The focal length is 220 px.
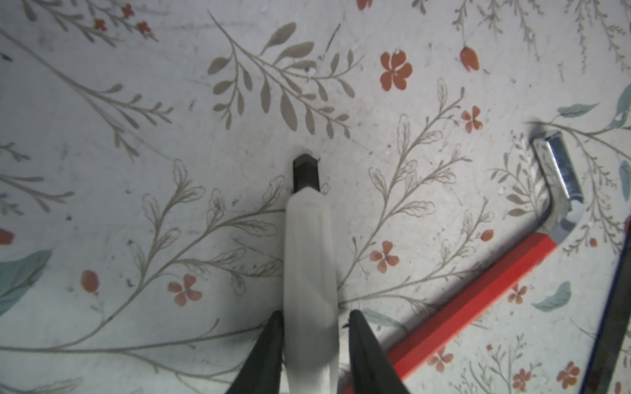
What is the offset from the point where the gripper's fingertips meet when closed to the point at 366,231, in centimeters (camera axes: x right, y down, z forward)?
(2.4, -3.6, 0.8)

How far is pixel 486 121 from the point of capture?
0.11m

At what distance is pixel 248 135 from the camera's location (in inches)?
3.52

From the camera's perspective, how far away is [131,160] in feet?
0.27

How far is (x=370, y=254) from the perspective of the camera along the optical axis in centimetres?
10.4

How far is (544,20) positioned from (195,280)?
0.661ft

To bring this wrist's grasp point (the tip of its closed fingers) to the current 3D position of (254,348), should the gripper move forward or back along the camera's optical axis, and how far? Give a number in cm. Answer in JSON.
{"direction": "back", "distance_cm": 2.2}

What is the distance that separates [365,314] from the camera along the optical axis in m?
0.10

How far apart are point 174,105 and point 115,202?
0.133 ft

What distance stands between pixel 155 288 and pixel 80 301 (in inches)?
1.01

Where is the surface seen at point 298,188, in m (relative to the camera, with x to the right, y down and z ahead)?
(-0.007, -0.003, 0.092)

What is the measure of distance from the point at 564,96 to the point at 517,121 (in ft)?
0.10

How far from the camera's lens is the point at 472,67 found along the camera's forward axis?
0.347 feet

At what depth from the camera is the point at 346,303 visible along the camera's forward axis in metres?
0.10

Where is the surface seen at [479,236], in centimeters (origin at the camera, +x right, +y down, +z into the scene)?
(8.4, 1.9, 11.4)

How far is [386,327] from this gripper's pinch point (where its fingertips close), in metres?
0.04

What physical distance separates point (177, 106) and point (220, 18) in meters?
0.04

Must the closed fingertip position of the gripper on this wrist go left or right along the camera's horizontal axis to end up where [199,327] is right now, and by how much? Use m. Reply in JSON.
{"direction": "left", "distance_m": 0.047}

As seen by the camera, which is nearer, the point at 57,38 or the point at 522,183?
the point at 57,38

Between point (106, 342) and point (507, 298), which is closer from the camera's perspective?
point (106, 342)

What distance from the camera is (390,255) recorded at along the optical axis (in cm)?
10.6

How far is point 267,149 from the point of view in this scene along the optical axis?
9.1 cm

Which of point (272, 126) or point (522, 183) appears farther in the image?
point (522, 183)

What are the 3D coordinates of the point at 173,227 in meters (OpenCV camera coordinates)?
(-0.056, 0.011, 0.087)

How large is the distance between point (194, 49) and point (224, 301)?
3.68 inches
